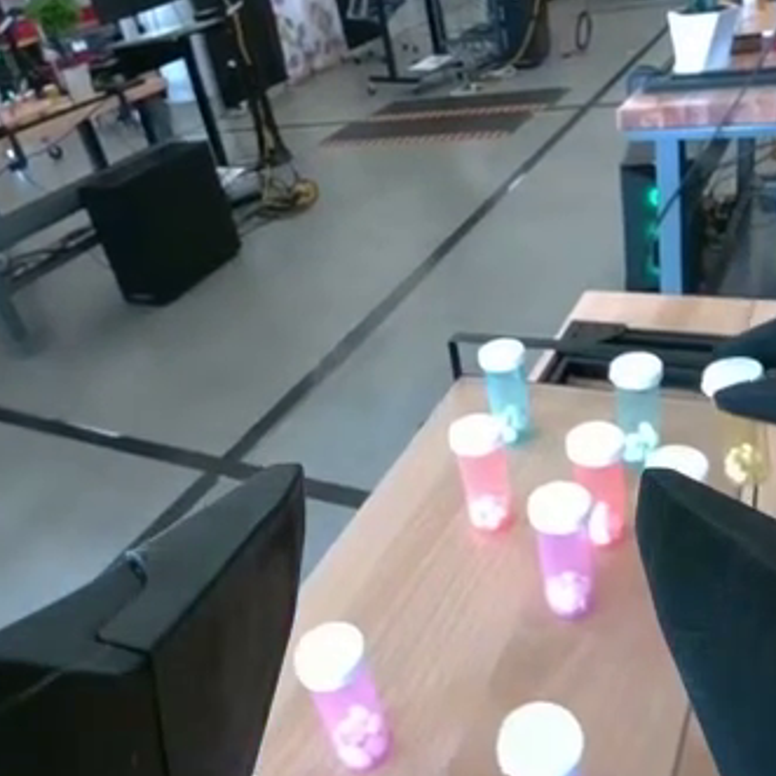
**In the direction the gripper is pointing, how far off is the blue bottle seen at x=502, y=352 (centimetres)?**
32 centimetres

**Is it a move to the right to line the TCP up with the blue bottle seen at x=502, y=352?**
yes

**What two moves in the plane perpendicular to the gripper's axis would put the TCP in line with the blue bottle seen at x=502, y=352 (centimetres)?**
right by 4 centimetres / down by 9 centimetres

